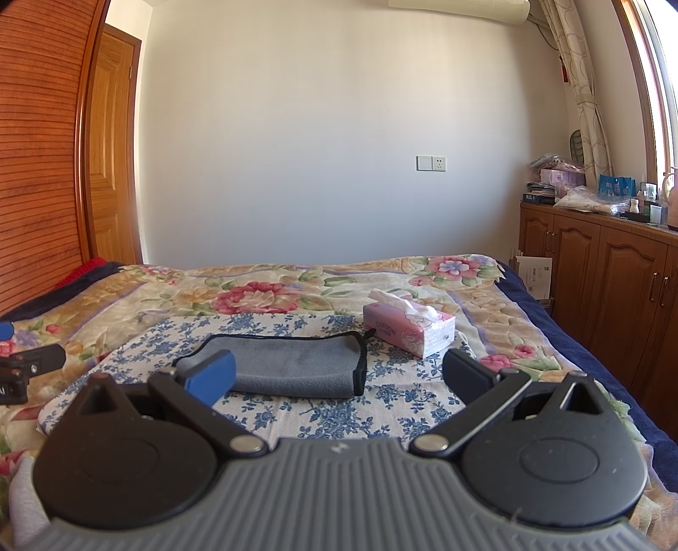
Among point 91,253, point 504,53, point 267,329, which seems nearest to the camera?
point 267,329

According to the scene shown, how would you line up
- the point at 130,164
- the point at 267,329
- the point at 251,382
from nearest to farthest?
1. the point at 251,382
2. the point at 267,329
3. the point at 130,164

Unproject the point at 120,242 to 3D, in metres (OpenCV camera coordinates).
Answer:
(-1.434, -0.230, 1.676)

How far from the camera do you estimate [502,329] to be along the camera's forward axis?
0.612 metres

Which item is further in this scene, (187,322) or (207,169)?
(207,169)

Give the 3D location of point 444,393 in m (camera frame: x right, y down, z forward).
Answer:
(0.145, 0.162, 0.400)

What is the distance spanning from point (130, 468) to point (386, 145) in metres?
1.830

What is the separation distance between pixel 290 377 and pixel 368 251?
1448 millimetres

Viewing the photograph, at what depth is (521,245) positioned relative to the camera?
1719mm

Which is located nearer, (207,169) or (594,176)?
(594,176)

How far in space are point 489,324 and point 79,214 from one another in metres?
1.353

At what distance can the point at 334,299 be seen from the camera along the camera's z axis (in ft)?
2.800

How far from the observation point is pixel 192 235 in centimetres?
188.4

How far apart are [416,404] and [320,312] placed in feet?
1.266

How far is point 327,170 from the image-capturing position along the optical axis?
68.01 inches

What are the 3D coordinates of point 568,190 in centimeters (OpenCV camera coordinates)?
(117.9, -45.2, 126.2)

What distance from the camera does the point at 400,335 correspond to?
1.728 ft

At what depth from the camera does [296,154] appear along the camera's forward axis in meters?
1.711

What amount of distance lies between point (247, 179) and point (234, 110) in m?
0.451

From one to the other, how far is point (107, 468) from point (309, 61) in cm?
200.5

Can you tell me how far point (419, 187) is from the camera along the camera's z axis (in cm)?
171.7

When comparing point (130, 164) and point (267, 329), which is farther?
point (130, 164)

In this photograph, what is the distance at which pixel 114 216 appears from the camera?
1.593 meters
